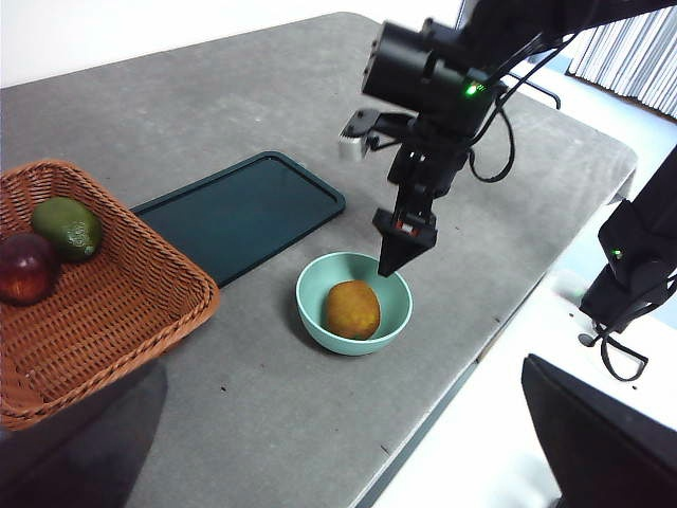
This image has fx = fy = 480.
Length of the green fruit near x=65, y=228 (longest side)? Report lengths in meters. 0.074
